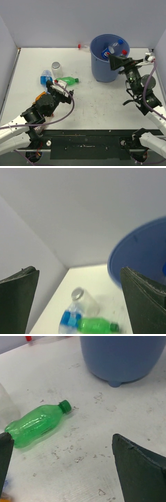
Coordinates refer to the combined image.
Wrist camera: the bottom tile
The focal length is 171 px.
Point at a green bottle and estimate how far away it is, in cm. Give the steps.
Position in the image: (36, 423)
Endpoints: (32, 410), (46, 433)
Size in pixels = sqrt((46 - 32)^2 + (433 - 410)^2) = 27 px
True size ≈ 6.1 cm
Distance = focal length * true size / size in pixels = 171 * 6.1 / 27 = 38.6 cm
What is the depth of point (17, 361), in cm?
57.1
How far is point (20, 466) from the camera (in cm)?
37.8
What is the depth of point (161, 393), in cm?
42.9
